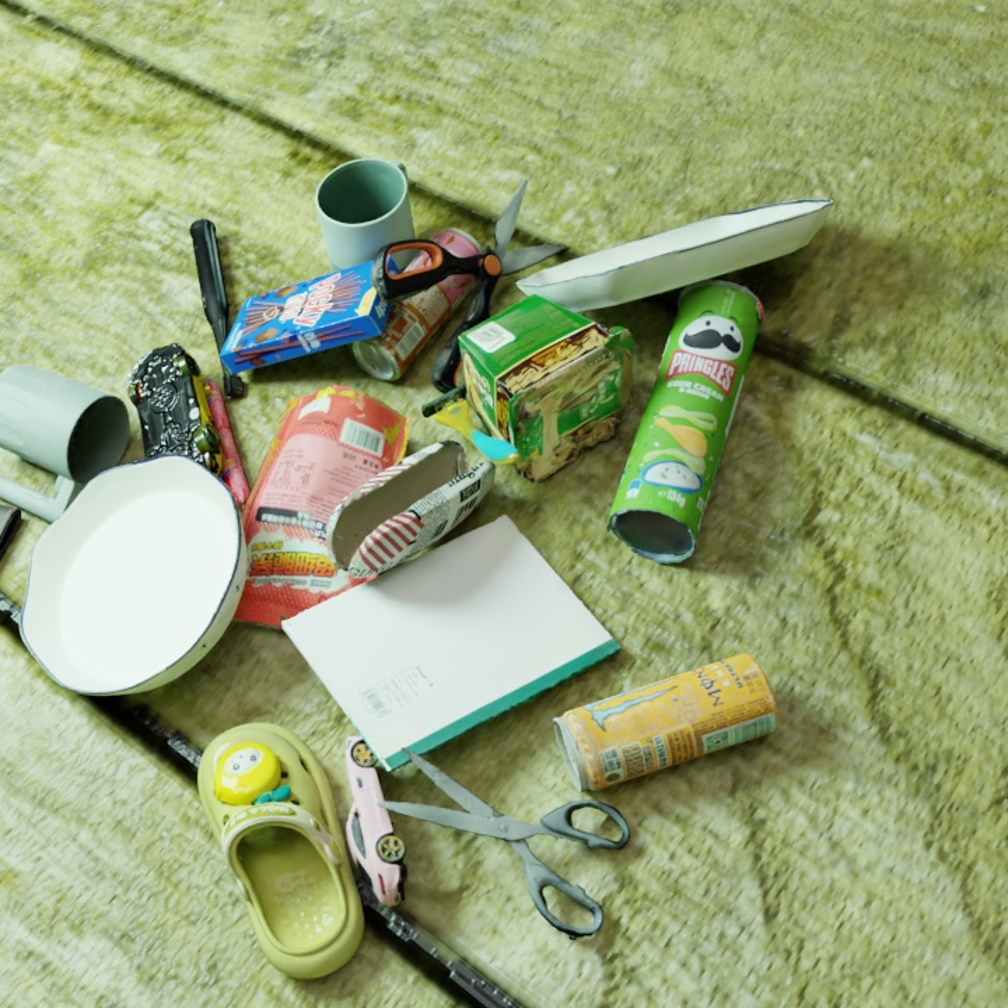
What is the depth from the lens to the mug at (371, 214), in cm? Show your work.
Edge pixels: (345, 162), (371, 259)
True size parallel to the image plane ≈ 9.2 cm
Size in pixels = √((371 - 345)² + (259 - 162)²) = 100 px
Focal length ≈ 1280 px
Depth = focal length · true size / size in pixels = 1280 · 9.2 / 100 = 117.8 cm
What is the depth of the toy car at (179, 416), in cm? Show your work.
Edge pixels: (176, 343), (211, 471)
True size parallel to the image plane ≈ 11.6 cm
Size in pixels = √((211 - 176)² + (471 - 343)²) = 133 px
Depth = focal length · true size / size in pixels = 1280 · 11.6 / 133 = 111.6 cm
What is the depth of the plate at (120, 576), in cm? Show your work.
Edge pixels: (134, 462), (134, 694)
True size parallel to the image plane ≈ 18.4 cm
Size in pixels = 694 - 462 = 232 px
Depth = focal length · true size / size in pixels = 1280 · 18.4 / 232 = 101.5 cm
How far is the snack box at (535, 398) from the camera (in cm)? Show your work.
Edge pixels: (540, 297), (540, 480)
True size parallel to the image plane ≈ 14.9 cm
Size in pixels = 480 - 297 = 183 px
Depth = focal length · true size / size in pixels = 1280 · 14.9 / 183 = 104.2 cm
